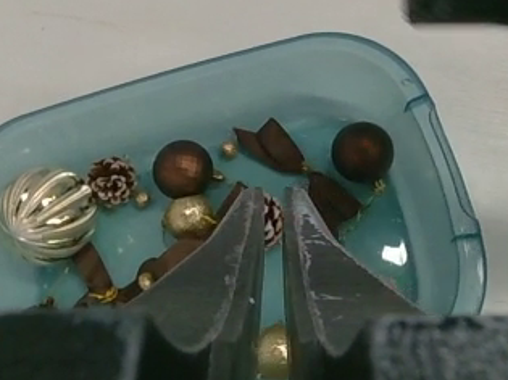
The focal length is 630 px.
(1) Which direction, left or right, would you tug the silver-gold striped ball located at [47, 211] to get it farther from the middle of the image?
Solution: Left.
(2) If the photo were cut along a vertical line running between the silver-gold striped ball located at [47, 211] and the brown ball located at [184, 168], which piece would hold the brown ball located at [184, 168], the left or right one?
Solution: Right.
